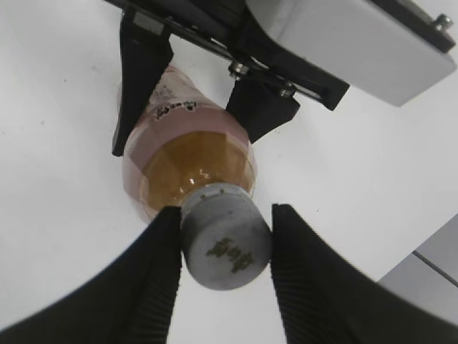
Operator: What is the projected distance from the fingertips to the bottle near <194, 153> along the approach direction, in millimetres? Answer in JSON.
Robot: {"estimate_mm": 21}
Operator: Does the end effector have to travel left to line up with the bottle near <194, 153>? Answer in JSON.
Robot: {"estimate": true}
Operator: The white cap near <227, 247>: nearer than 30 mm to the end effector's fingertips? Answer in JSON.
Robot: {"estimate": true}
